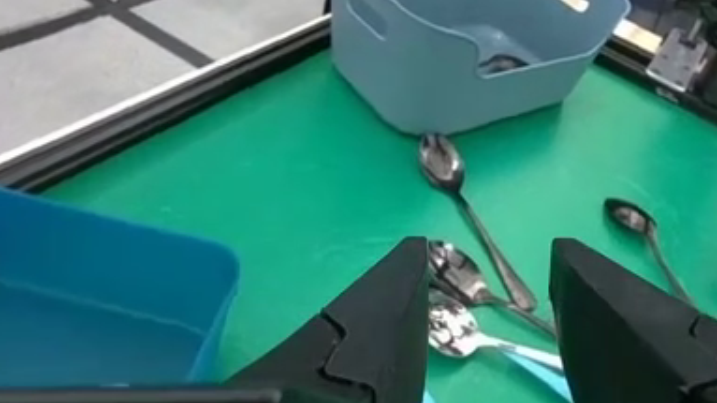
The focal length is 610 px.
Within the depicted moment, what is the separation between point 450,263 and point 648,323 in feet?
1.123

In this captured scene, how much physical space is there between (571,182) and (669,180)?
0.113 metres

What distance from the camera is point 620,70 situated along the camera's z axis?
68.7 centimetres

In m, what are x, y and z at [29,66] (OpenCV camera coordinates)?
(-0.902, -0.376, 1.768)

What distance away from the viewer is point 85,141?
43.2cm

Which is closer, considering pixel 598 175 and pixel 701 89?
pixel 598 175

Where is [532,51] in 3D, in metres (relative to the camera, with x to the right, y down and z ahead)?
(0.196, -0.168, 0.655)

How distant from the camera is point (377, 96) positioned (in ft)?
1.694

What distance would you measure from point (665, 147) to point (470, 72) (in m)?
0.269

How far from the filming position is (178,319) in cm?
35.5

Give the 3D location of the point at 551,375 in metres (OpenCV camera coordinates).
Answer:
(0.120, 0.108, 0.372)

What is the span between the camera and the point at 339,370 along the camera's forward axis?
63 mm

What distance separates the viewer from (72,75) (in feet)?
5.797

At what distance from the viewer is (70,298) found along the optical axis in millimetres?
359

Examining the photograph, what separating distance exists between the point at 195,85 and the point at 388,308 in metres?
0.451

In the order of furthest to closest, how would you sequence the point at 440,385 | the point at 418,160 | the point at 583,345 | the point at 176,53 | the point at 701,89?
the point at 176,53 → the point at 701,89 → the point at 418,160 → the point at 440,385 → the point at 583,345

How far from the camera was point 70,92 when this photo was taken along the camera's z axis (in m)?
1.716

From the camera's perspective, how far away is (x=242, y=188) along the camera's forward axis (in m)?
0.447

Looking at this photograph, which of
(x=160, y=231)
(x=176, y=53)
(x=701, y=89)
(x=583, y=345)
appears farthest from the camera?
(x=176, y=53)

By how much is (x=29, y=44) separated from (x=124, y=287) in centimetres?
176.9

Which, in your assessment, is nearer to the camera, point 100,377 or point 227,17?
point 100,377

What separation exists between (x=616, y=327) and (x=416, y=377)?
2.9cm

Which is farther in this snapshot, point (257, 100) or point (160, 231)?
point (257, 100)
